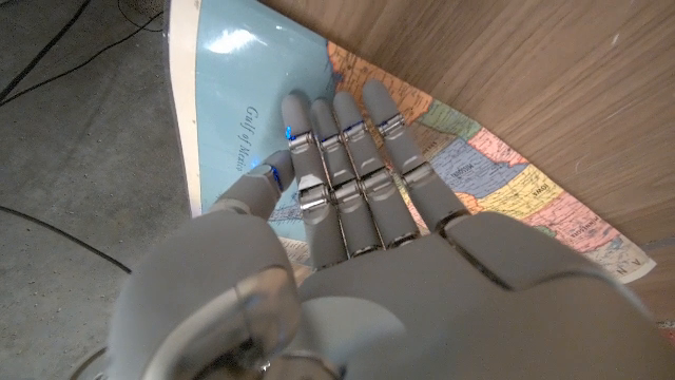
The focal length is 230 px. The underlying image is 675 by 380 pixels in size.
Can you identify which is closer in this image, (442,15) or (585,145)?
(442,15)

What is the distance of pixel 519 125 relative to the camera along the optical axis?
0.574 ft

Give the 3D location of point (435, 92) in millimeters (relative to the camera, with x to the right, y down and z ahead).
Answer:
(72, -67, 165)

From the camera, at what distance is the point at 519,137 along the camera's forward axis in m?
0.18

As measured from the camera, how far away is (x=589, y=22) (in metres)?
0.13

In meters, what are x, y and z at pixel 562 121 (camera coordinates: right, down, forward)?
(0.165, -0.049, 0.168)

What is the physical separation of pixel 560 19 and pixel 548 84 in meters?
0.04

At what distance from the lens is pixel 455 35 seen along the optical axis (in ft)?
0.46

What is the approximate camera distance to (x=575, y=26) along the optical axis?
0.424 ft

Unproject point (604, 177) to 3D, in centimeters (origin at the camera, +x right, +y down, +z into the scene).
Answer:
(22.7, -1.4, 19.6)

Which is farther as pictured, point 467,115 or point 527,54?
point 467,115

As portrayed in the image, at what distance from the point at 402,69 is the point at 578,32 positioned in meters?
0.09

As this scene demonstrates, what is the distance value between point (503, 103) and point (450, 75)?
4.5 cm

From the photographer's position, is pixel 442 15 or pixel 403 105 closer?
pixel 442 15

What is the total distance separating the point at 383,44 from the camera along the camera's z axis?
149 millimetres

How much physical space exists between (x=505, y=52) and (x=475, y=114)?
40 mm

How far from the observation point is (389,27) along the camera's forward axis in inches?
5.59

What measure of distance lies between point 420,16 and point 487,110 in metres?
0.08

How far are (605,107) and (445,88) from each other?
0.345 ft

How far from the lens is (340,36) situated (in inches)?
5.86

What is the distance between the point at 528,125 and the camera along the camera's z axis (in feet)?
0.57
